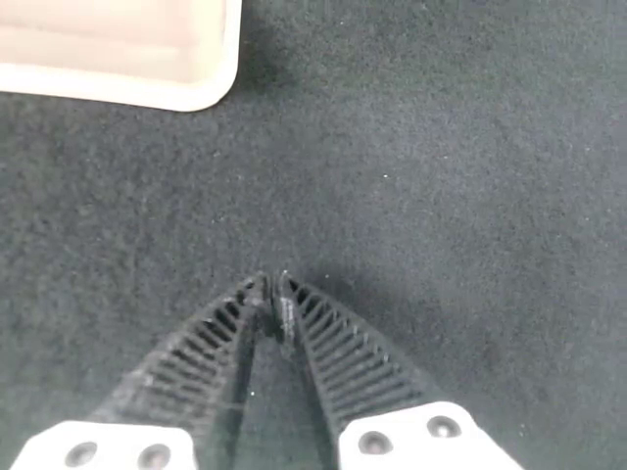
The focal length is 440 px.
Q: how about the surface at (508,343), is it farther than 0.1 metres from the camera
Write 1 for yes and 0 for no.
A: 1
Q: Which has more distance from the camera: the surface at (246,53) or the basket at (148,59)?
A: surface at (246,53)
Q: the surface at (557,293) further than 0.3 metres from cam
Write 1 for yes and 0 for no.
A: 0
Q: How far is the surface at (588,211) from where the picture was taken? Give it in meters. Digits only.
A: 0.165
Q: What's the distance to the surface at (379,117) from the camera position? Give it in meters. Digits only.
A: 0.156
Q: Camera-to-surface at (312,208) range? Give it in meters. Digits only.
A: 0.147
